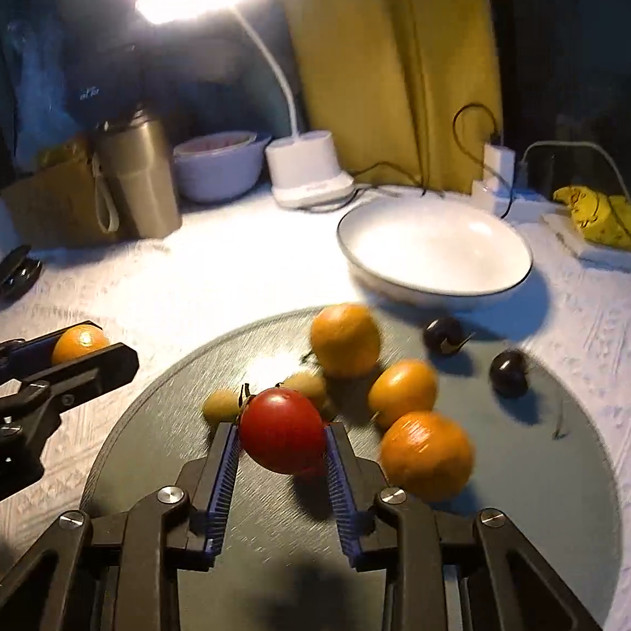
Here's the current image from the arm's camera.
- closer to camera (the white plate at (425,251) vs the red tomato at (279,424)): red tomato
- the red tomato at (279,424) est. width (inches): 1
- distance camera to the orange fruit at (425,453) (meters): 0.12
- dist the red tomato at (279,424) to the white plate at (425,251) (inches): 10
